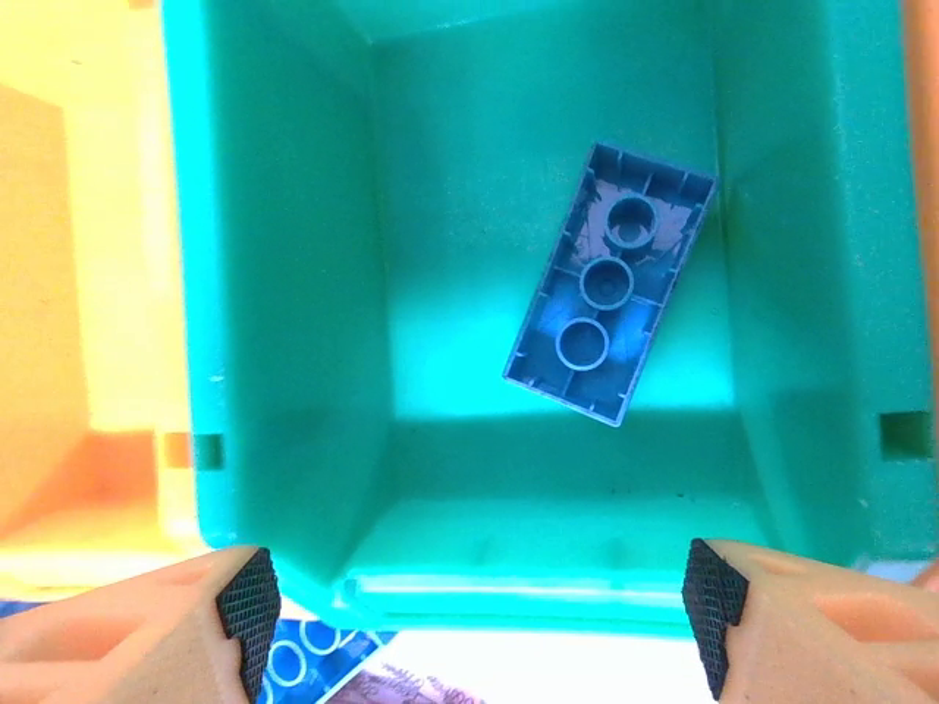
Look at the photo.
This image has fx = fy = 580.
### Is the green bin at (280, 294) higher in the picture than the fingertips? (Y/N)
Y.

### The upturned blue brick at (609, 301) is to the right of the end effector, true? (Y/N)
Y

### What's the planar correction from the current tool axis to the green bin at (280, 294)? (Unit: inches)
In the gripper's frame, pointing the fingers straight at the green bin at (280, 294) calls for a shift of 1.7 in left and 1.1 in up.

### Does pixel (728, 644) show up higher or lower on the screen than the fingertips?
Pixel (728, 644) is lower in the shot.

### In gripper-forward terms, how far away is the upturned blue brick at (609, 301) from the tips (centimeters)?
That'd be 7.1 cm.

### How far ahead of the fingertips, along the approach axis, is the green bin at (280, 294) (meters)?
Roughly 0.054 m.

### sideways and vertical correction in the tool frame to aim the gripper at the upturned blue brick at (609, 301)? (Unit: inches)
The gripper should go 1.4 in right and 0.8 in up.

